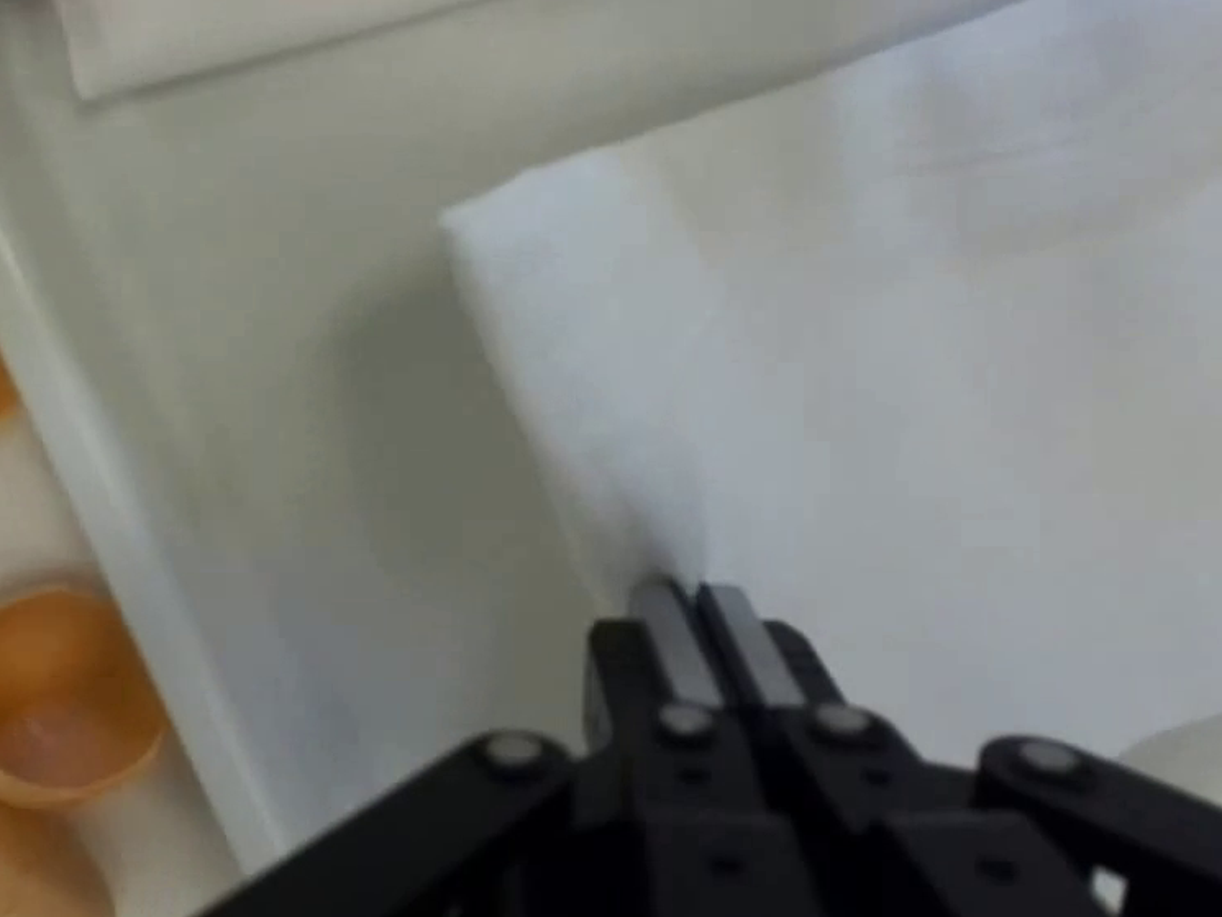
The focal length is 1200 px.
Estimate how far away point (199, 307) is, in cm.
24.0
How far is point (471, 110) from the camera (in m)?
0.227
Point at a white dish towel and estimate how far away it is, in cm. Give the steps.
Pixel: (998, 342)
Opposite edges: (959, 28), (1170, 725)
Size in pixels = sqrt((1170 - 959)^2 + (725 - 28)^2) = 728 px
True size ≈ 14.3 cm
Distance from the camera = focal length * true size / size in pixels = 1200 * 14.3 / 728 = 23.6 cm
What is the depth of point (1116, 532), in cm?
23.5
